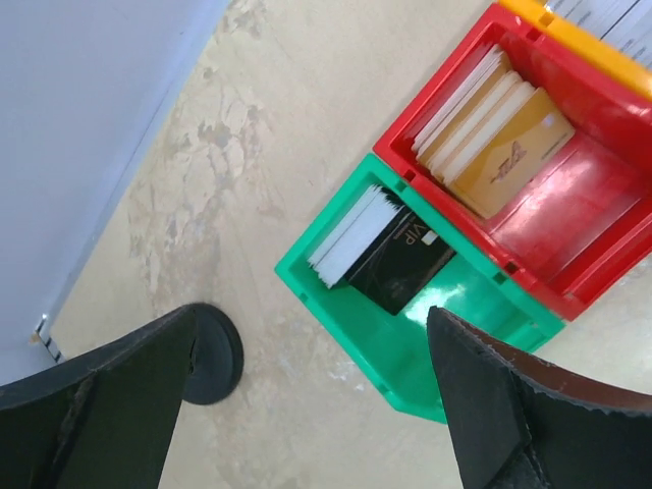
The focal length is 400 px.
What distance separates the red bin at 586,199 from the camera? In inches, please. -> 11.5
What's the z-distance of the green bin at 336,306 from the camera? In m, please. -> 0.310
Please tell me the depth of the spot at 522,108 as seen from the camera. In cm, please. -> 27.7
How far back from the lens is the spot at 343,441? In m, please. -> 0.382
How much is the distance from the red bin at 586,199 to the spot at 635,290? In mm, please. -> 74
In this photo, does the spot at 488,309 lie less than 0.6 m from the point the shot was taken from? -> yep
